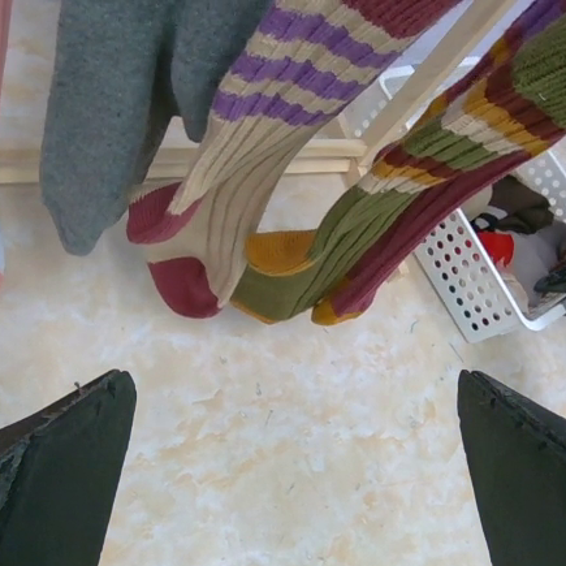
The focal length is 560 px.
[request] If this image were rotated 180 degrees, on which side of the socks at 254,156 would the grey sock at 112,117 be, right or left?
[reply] Right
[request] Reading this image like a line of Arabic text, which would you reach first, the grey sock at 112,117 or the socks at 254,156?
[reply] The socks
